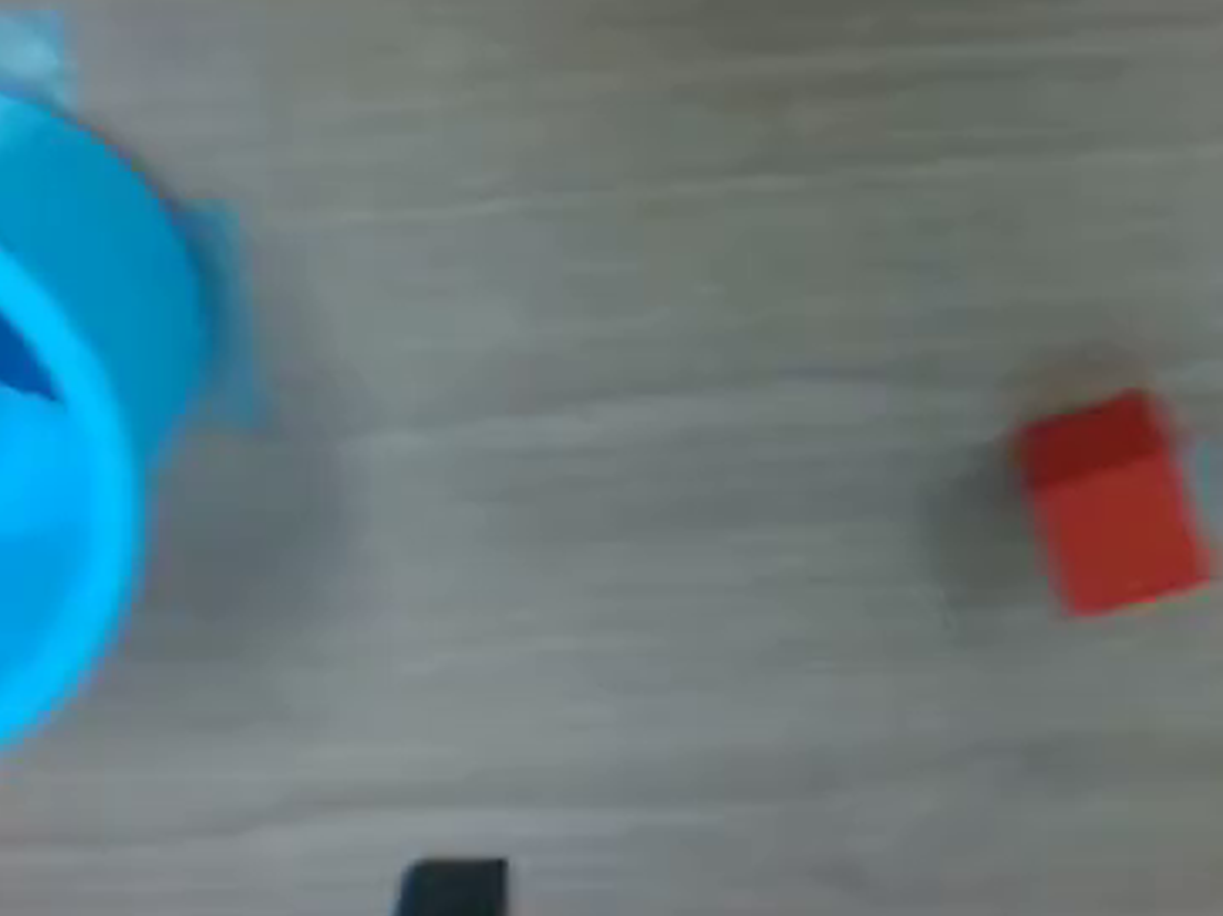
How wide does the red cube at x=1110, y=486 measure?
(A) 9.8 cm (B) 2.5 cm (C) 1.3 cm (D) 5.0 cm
B

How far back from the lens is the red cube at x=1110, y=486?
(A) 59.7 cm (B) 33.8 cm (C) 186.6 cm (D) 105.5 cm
B

